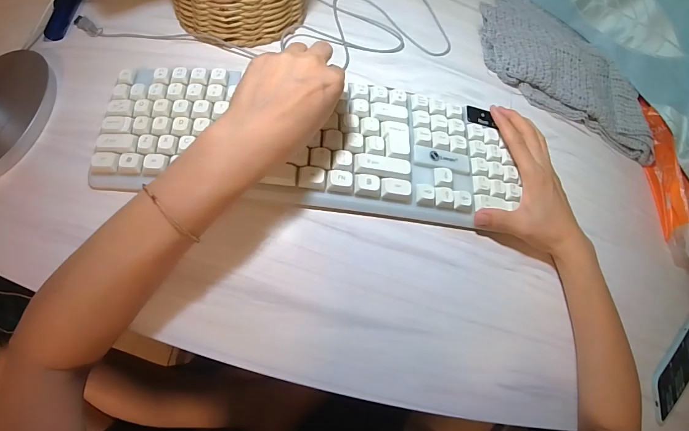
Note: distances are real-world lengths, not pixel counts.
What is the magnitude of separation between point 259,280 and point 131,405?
0.30 meters

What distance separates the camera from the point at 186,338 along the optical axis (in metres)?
0.27

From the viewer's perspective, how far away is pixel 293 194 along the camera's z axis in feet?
1.00

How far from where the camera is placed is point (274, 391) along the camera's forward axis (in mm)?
483

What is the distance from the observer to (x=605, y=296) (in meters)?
0.31

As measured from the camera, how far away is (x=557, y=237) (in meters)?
0.32

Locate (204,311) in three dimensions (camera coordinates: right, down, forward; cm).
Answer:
(-10.8, 7.4, 27.3)

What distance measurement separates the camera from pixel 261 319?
0.28 m

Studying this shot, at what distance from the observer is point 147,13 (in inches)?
14.67

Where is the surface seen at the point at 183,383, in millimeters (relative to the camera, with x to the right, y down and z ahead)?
(-212, 228, 443)

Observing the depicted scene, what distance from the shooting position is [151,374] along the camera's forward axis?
1.382ft

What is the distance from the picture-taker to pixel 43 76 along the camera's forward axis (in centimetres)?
29.2

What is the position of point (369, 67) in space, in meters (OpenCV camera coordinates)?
(0.032, -0.157, 0.383)
